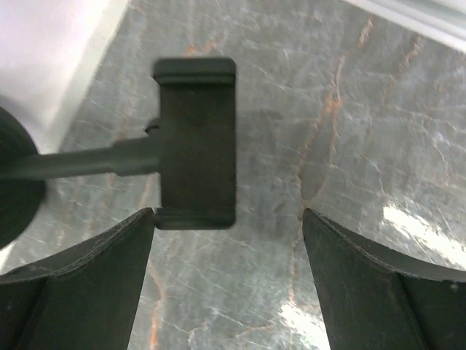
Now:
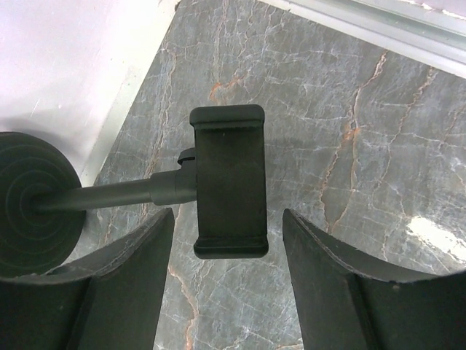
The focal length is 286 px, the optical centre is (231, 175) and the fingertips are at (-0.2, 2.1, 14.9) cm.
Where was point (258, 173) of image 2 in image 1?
[228, 136]
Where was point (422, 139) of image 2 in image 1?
[406, 113]
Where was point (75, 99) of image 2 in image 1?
[33, 58]
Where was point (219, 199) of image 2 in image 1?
[184, 166]
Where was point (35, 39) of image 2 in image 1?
out of view
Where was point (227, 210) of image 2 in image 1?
[193, 179]
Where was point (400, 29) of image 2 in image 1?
out of view
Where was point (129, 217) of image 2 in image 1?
[92, 192]
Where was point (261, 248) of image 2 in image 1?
[228, 219]
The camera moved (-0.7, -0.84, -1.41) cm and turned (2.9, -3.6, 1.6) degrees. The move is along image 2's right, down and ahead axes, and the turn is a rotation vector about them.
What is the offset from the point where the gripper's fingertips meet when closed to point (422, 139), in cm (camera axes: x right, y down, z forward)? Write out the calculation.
In image 1: (406, 113)
Lens distortion: small, but there's too little parallax to triangulate reliably
Depth ≈ 16.2 cm
Right of the camera ≈ 11.0 cm
Down from the camera ≈ -2.1 cm
From the fingertips = (right, down, depth) - fingertips = (11.0, -2.1, 16.2) - (-0.2, 2.1, 14.9) = (11.2, -4.2, 1.3) cm
Between the fingers? no
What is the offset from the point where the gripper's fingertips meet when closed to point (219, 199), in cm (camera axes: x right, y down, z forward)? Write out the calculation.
In image 1: (184, 166)
Lens distortion: small
Without the rotation = (184, 166) rotated by (-2.9, 3.6, -1.6) degrees = (202, 182)
Disparity in x = 202 - 219 = -17 px
Pixels from centre = 202 - 231 = -29 px
Depth = (focal length * move right - pixels from centre * move ahead) / disparity = (286 * (-0.7) - (-29) * (-1.41)) / (-17) = (-200.2 - 40.89) / (-17) = -241.09 / (-17) = 14.2 cm
Right of the camera = (x - centre x) * depth / focal length = (219 - 231) * 14.2 / 286 = -0.6 cm
Down from the camera = (y - centre y) * depth / focal length = (199 - 175) * 14.2 / 286 = 1.2 cm
From the fingertips = (right, down, depth) - fingertips = (-0.6, 1.2, 14.2) - (-0.2, 2.1, 14.9) = (-0.4, -0.9, -0.7) cm
Between the fingers? maybe
